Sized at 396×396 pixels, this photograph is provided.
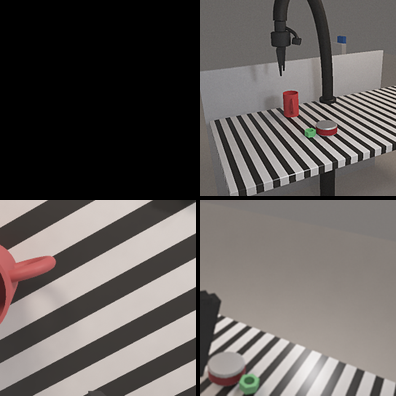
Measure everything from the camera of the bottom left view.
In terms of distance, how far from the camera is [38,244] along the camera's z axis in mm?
320

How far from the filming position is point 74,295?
0.337 metres

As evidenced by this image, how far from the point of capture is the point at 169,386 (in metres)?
0.375

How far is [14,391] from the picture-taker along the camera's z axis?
344 millimetres

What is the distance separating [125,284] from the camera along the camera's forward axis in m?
0.344

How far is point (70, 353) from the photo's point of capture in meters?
0.347
